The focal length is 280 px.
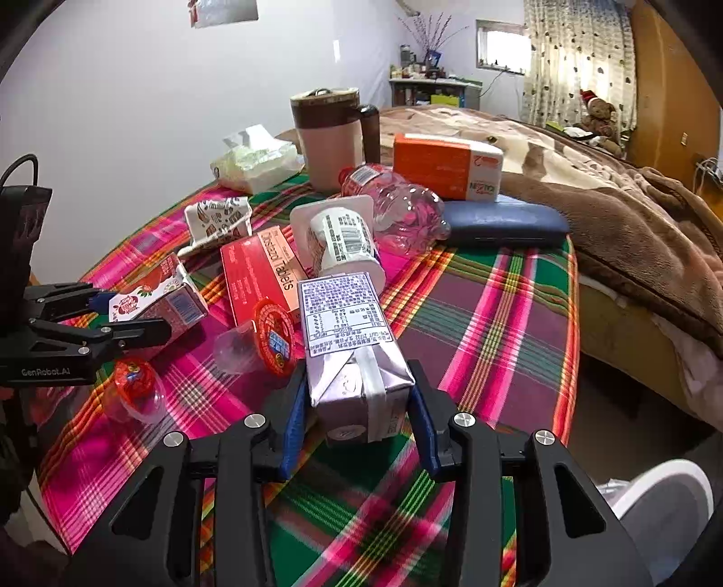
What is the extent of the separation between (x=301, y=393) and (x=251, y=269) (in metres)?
0.140

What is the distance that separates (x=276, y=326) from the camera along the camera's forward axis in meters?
0.152

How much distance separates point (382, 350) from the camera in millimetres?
100

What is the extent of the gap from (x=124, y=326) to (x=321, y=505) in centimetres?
14.9

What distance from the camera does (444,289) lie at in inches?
7.85

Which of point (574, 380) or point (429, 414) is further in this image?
point (574, 380)

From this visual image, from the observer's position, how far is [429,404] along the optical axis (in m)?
0.084

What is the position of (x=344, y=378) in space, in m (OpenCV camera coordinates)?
(-0.003, 0.027, 0.093)

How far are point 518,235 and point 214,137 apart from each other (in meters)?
1.469

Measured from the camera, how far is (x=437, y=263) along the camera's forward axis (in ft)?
0.730

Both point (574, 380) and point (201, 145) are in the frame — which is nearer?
point (574, 380)

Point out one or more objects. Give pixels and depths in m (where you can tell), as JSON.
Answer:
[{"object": "purple drink carton", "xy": [350, 348], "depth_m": 0.101}, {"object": "clear jelly cups", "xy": [136, 389]}]

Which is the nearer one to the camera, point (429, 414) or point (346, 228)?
point (429, 414)

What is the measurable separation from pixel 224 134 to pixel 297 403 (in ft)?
5.058

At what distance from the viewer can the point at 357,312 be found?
0.379 ft

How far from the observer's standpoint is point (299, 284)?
13.1 centimetres

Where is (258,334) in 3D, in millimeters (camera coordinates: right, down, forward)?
(-49, 18, 137)

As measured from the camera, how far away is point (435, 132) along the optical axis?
81.8 centimetres
